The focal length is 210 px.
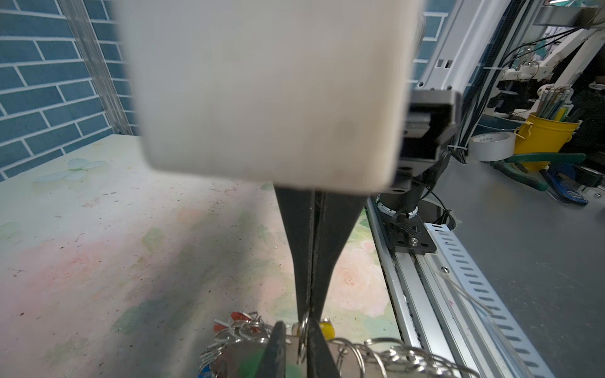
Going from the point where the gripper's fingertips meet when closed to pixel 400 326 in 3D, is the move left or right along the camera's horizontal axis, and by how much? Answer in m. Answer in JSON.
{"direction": "right", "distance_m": 0.121}

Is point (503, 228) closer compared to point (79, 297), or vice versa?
point (79, 297)

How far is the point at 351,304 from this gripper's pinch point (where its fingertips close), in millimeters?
181

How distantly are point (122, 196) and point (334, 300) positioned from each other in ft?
1.362

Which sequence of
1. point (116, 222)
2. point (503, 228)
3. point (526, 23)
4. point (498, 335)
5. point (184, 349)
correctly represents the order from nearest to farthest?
point (184, 349) < point (498, 335) < point (116, 222) < point (503, 228) < point (526, 23)

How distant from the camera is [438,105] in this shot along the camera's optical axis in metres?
0.068

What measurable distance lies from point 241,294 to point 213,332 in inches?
1.81

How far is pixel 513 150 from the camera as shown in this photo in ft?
1.810

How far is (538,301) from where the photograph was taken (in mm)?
263

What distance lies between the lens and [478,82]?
0.512 meters

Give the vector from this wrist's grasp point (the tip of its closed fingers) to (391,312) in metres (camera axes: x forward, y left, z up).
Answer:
(0.152, -0.114, -0.064)

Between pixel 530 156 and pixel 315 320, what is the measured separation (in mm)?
755

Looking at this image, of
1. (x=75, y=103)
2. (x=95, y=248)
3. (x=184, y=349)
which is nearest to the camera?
(x=184, y=349)

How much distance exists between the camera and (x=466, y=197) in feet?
1.454

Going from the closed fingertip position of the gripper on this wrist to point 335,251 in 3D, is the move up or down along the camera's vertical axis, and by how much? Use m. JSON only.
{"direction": "up", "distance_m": 0.034}

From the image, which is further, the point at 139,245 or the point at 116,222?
the point at 116,222

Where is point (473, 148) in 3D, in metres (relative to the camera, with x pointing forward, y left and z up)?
(0.576, -0.488, 0.149)

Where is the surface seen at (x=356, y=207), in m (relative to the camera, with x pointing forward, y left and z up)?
(0.078, -0.023, 0.000)

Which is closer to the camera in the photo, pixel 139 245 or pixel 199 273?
pixel 199 273

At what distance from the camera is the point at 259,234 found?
333 mm

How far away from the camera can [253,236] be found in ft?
1.084

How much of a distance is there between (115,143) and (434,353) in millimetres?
785

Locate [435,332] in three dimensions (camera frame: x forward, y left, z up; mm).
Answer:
(232, -155, -128)

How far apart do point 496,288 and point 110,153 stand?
80.0cm

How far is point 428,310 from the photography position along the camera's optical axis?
0.252 m

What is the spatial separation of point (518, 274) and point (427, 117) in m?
0.369

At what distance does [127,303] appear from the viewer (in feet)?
0.787
